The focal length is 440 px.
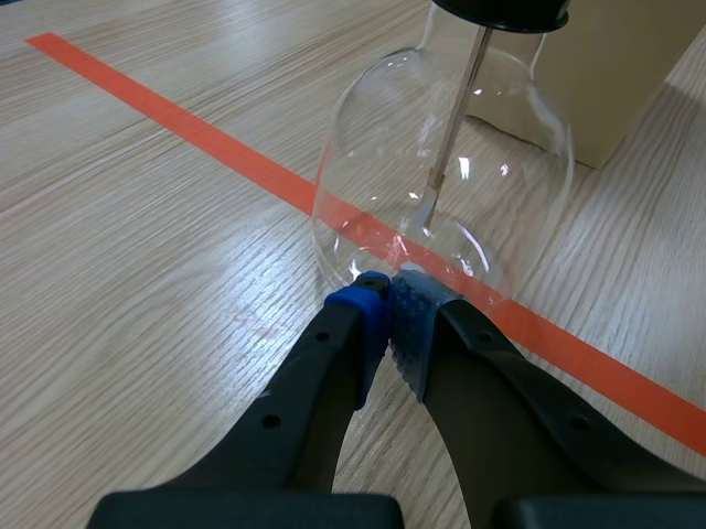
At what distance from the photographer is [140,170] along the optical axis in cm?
23.1

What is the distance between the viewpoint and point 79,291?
0.183 m

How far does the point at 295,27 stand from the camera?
0.348 metres

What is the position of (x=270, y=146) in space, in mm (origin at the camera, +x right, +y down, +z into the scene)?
(-50, -75, 253)

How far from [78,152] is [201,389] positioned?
6.39 inches

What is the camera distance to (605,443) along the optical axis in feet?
0.207

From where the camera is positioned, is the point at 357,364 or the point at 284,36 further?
the point at 284,36

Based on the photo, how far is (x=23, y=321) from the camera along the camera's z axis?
0.172 meters

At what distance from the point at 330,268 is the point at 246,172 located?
0.267ft

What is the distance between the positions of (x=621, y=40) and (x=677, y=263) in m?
0.121

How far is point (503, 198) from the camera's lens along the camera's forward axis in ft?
0.802

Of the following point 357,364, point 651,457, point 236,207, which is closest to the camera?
point 651,457

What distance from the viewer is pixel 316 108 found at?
0.281 m

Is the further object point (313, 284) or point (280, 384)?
point (313, 284)

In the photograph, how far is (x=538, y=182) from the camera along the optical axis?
0.257m

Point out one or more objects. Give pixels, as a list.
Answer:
- thin rod (451, 120)

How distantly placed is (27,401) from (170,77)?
22.3 centimetres

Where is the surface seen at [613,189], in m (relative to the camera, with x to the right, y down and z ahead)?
(0.156, -0.052, 0.261)
